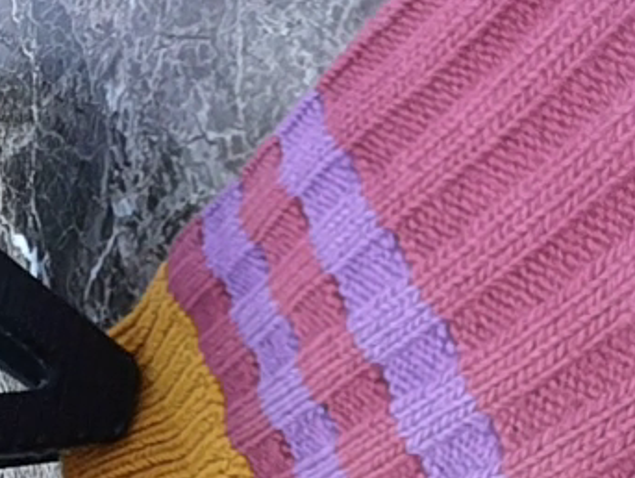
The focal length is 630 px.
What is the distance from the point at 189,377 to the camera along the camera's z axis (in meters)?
0.094

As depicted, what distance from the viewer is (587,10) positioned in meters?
0.058

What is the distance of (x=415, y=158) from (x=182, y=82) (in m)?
0.057

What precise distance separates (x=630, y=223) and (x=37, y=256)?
13.8cm

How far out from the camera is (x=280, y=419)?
0.261 ft

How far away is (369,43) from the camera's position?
77 mm

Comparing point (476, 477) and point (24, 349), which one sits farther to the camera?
point (24, 349)

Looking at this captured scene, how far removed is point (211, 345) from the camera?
9.1cm

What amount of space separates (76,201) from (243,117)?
0.058m

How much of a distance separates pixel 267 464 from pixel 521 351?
0.039m

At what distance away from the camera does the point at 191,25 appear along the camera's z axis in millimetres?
111

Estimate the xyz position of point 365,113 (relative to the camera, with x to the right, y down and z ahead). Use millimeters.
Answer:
(6, -15, 75)

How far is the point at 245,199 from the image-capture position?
0.290 feet

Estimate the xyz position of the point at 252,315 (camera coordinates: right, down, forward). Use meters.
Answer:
(-0.009, 0.010, 0.085)

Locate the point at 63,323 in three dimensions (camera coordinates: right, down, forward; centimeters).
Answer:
(-4.1, 1.3, 9.7)

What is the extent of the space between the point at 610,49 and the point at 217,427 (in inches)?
2.78

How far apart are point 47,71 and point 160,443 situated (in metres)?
0.108

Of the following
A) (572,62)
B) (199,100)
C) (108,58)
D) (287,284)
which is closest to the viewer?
(572,62)

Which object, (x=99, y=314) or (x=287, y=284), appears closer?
(x=287, y=284)

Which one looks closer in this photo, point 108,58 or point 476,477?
point 476,477

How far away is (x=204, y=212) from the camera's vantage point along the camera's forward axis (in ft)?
0.318

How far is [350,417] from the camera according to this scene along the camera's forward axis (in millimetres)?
72

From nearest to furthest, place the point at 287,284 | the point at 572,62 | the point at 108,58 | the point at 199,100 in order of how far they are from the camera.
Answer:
the point at 572,62 < the point at 287,284 < the point at 199,100 < the point at 108,58
